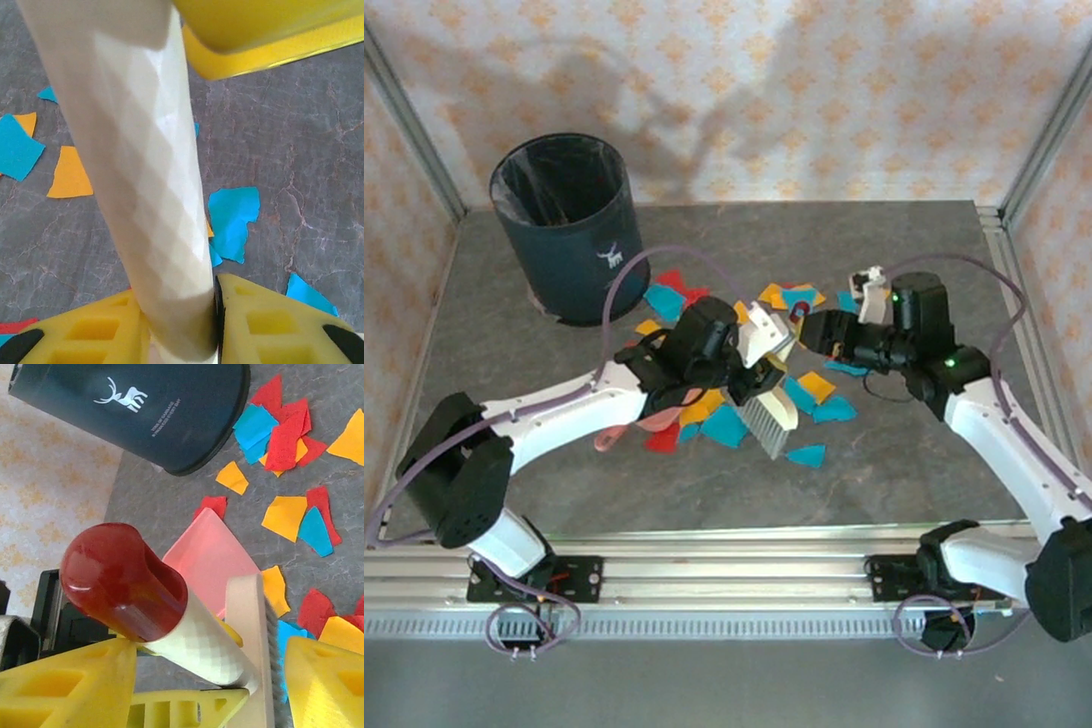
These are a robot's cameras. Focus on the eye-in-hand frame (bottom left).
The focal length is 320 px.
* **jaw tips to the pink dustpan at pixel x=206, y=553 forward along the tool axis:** 31.2 centimetres
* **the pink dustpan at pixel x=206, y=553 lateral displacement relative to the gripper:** 0.4 centimetres to the left
